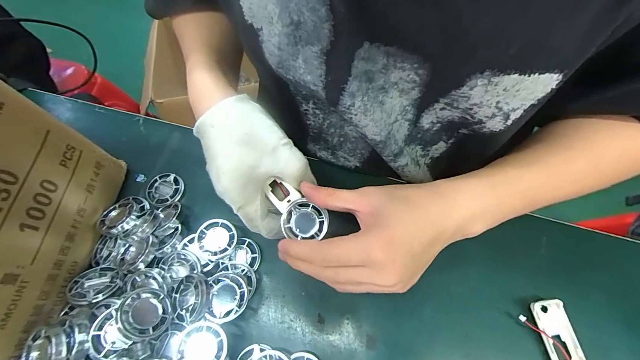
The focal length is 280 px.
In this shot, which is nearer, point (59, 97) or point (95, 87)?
point (59, 97)

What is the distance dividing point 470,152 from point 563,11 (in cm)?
14.3

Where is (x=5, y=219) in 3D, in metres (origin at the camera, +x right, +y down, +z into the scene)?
(-0.225, 0.028, 0.200)

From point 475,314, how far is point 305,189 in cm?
18.9

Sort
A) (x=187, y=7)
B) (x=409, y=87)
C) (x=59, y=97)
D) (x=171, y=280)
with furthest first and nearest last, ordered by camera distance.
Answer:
(x=59, y=97) → (x=187, y=7) → (x=171, y=280) → (x=409, y=87)

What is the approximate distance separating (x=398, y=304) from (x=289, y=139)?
0.18 m

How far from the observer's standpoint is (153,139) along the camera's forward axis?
0.35m

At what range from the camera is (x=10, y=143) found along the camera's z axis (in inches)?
7.98

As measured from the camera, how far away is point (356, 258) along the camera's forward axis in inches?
7.64

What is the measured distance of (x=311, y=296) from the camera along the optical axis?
26.3 cm

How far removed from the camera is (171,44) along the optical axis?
3.346ft

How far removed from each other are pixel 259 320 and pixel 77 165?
0.722 feet

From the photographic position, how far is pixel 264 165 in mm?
228

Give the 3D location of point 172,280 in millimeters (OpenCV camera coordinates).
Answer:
(-134, 90, 252)

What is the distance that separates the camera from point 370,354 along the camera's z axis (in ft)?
0.79

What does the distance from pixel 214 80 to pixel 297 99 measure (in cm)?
7.9

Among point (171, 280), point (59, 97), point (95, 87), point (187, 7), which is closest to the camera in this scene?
point (171, 280)

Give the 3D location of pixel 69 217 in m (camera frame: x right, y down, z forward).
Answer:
(-0.225, 0.034, 0.251)

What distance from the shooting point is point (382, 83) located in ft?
0.72

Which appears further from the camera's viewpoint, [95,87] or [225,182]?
[95,87]

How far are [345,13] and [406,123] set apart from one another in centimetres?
11.4

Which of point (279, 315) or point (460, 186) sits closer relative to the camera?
point (460, 186)

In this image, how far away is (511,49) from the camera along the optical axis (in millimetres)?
170
